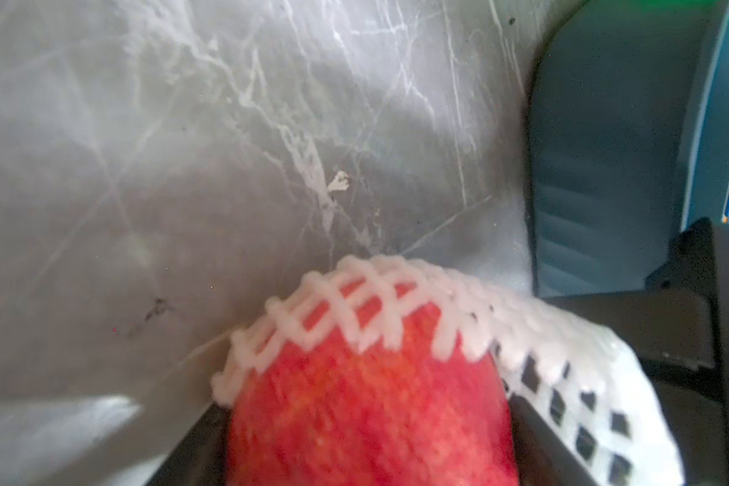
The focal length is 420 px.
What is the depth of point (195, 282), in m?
0.091
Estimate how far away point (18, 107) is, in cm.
6.5
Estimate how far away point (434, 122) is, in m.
0.141
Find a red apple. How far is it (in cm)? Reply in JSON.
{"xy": [373, 463], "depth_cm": 7.1}
